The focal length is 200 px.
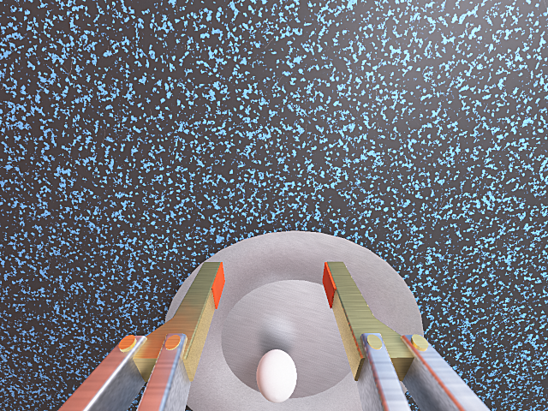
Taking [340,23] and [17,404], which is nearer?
[340,23]

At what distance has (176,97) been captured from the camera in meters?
0.165

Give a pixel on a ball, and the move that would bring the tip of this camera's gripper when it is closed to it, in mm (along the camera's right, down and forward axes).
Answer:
(276,376), offset (2, 119, 71)

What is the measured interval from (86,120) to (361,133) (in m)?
0.238

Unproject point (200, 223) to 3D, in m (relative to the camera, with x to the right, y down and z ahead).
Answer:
(-0.070, 0.018, 0.188)

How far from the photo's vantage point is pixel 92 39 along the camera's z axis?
6.16 inches

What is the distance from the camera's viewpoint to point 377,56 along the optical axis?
0.522 feet

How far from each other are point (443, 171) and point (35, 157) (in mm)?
367

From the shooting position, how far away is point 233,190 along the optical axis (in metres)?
0.181

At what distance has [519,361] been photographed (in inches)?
8.68

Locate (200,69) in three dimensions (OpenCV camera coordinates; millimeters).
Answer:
(-60, -112, 161)

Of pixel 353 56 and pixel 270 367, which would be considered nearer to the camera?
pixel 353 56

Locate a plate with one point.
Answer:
[289, 321]

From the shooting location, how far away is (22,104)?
0.166 meters

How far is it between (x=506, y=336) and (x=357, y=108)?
294 mm

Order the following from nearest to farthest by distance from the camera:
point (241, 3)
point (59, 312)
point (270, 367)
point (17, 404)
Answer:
point (241, 3) → point (270, 367) → point (59, 312) → point (17, 404)

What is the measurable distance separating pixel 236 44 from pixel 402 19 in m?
0.132

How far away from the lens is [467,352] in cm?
21.8

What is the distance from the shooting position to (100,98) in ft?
0.542
